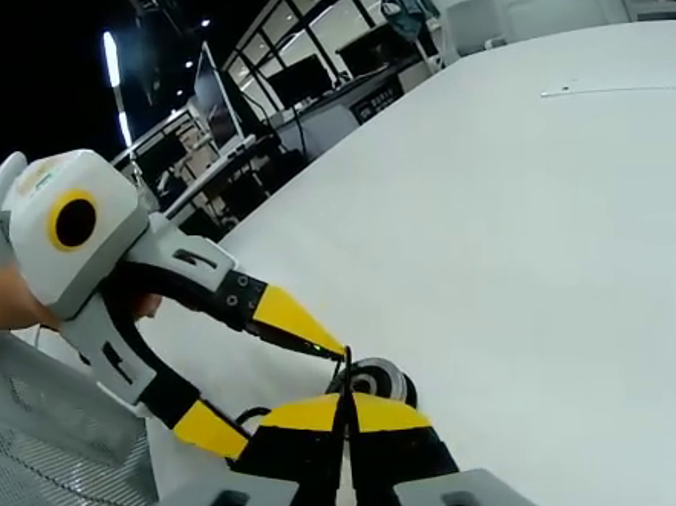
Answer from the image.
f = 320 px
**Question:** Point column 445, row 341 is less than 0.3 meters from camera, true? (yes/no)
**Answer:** yes

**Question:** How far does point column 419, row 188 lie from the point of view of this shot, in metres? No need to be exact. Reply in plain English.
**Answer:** Roughly 0.31 meters from the viewpoint.

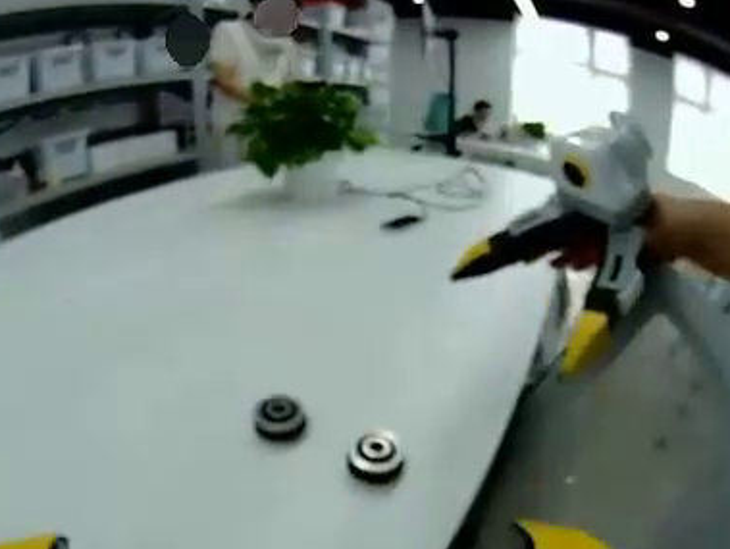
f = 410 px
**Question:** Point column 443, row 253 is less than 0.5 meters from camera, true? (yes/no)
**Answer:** no

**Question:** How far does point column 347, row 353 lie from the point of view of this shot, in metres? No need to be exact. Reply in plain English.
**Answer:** Roughly 0.42 meters from the viewpoint.

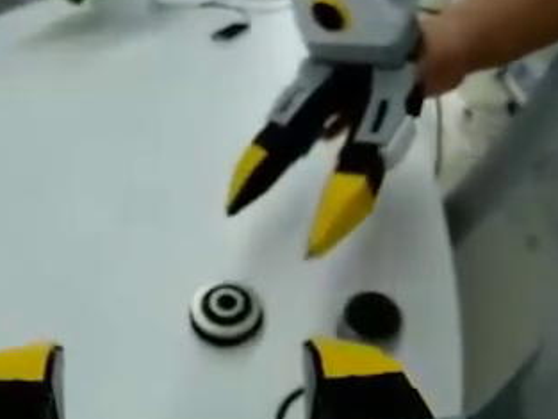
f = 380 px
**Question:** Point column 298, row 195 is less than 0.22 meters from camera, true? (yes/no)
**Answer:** no

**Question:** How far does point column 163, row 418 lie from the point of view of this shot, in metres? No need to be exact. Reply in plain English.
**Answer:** Roughly 0.18 meters from the viewpoint.

